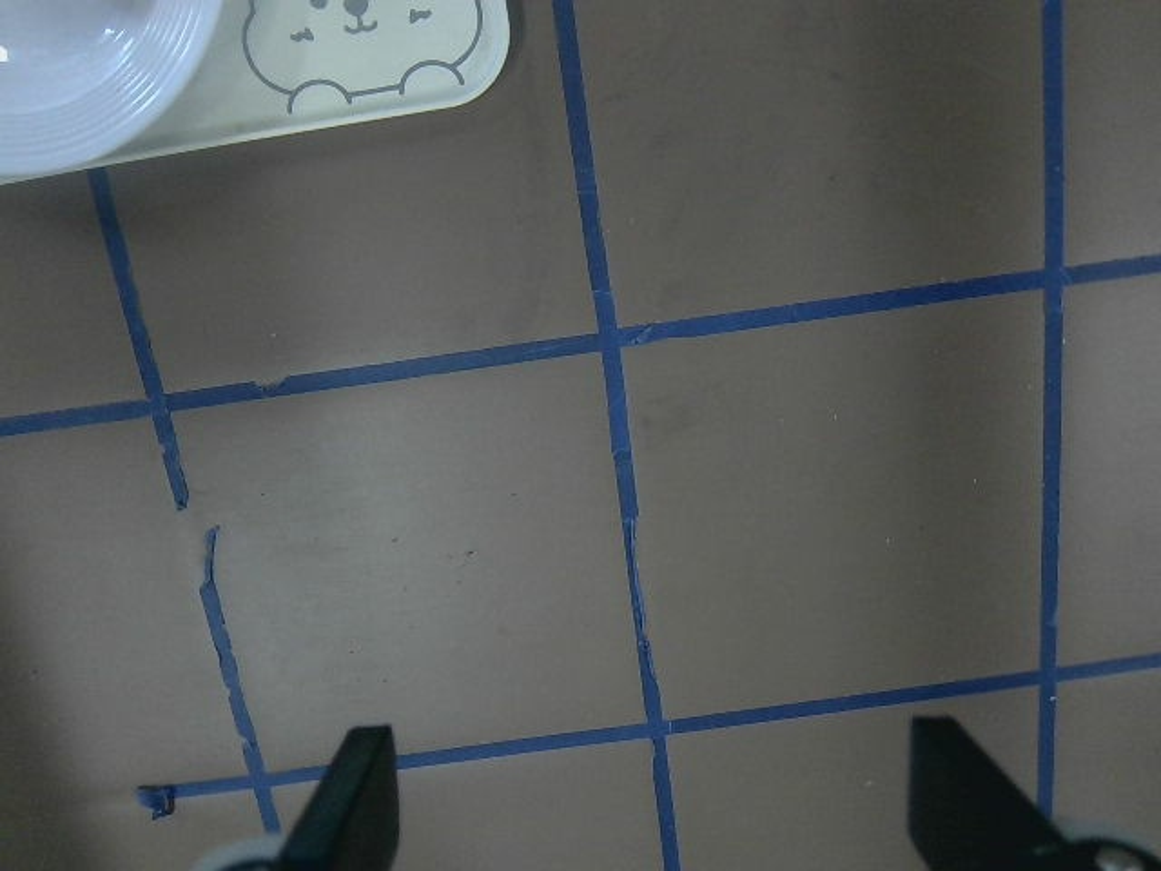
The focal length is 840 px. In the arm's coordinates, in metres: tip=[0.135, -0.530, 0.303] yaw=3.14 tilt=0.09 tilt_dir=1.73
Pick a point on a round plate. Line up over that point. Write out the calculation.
Round plate: at (91, 68)
Going straight down, the gripper lands at: (598, 430)
Error right in the image: about -0.244 m
Error up in the image: about 0.189 m
Image right, in the arm's axes = (cos(yaw), sin(yaw)) = (cos(3.14), sin(3.14)) = (-1.000, 0.002)
Image up, in the arm's axes = (-sin(yaw), cos(yaw)) = (-0.002, -1.000)
Move = error right * image right + error up * image up = -0.244 * (-1.000, 0.002) + 0.189 * (-0.002, -1.000) = (0.244, -0.189) m
Target = tip + move = (0.135, -0.530) + (0.244, -0.189) = (0.379, -0.719) m
Length of the move = sqrt(0.244^2 + (-0.189)^2) = 0.309 m
Lined up to begin with (within 0.02 m)? 0.309 >= 0.02, so no
